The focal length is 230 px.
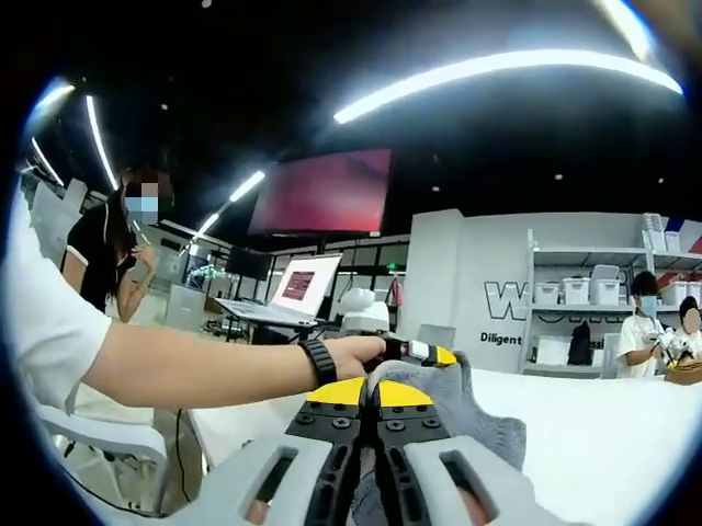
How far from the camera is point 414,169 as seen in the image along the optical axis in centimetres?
260.1

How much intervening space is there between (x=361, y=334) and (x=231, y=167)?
13.003 feet

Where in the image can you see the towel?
(474,422)

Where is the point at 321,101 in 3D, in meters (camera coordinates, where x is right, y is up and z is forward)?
(-0.431, 1.787, 1.891)

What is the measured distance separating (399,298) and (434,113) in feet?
7.271

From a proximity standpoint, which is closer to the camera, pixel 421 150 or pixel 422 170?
pixel 421 150

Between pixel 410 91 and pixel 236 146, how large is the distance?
8.475 feet

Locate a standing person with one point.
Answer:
(110, 258)

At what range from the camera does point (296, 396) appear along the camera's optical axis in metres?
0.385

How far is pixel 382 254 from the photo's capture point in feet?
14.262

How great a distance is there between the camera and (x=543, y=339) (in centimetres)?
168.6

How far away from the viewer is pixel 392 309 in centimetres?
291.4

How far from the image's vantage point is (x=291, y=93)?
179.4 cm

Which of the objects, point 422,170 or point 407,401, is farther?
point 422,170

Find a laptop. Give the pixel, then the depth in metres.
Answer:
(302, 287), 0.813 metres

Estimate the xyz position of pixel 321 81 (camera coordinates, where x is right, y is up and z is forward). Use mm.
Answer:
(-402, 1859, 1645)

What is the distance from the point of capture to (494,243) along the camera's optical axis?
265.6cm

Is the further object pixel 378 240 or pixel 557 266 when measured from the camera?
pixel 378 240

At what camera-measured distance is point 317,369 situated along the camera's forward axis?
22.2 centimetres

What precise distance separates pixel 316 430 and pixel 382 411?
0.027 m
